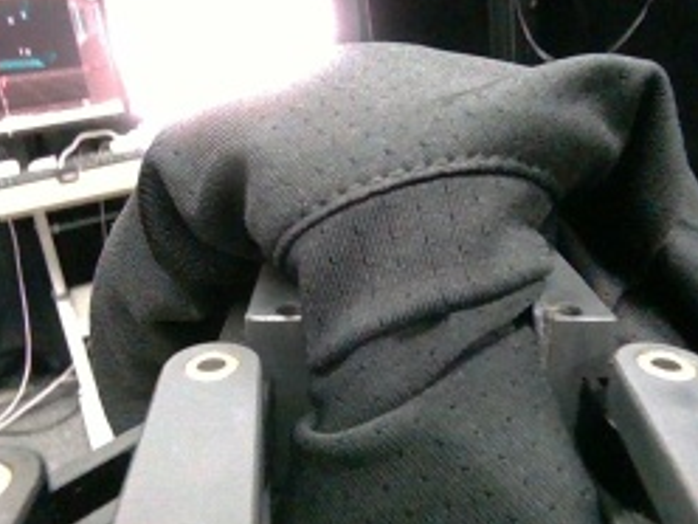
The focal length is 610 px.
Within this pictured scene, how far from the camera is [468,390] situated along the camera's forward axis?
74mm

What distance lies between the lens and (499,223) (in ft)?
0.261

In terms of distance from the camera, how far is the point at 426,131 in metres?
0.081

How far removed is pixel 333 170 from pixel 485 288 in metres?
0.025

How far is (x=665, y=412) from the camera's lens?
6.4 centimetres

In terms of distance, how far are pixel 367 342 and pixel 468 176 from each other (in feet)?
0.083

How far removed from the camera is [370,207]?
7.8cm

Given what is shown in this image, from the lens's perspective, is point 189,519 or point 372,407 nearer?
point 189,519

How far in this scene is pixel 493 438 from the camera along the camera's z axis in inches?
2.82

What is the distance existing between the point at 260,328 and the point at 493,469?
0.033 m

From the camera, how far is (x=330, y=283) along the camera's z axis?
7.8 cm

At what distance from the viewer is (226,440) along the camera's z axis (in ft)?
0.202

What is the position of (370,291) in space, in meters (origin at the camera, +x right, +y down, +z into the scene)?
(0.003, 0.004, 0.077)

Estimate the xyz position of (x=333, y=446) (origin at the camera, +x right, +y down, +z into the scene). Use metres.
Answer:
(-0.002, 0.022, 0.074)

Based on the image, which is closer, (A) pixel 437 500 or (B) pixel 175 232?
(A) pixel 437 500

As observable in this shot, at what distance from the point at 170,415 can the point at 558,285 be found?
0.052 meters

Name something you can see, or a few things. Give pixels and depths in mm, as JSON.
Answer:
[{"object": "dotted black garment", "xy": [423, 181], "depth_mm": 78}]
